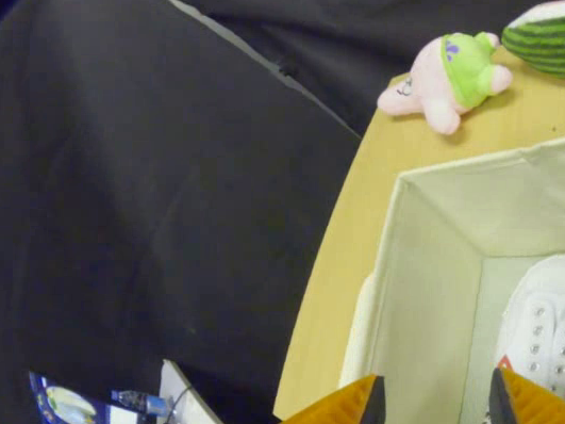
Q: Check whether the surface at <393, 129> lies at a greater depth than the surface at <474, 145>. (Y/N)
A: Y.
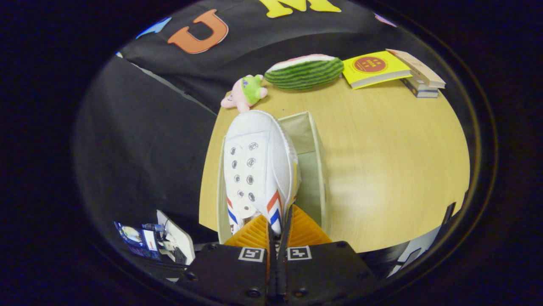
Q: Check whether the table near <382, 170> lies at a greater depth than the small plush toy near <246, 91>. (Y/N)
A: N.
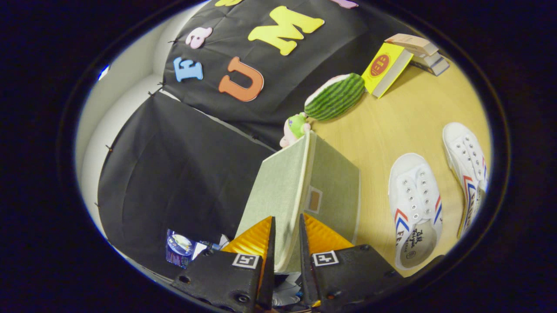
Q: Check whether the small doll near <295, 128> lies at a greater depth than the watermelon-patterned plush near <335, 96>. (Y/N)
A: Y.
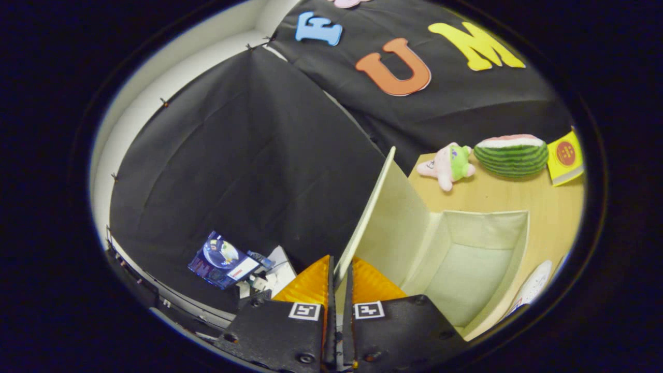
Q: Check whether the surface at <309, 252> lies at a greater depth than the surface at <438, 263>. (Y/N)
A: Y.
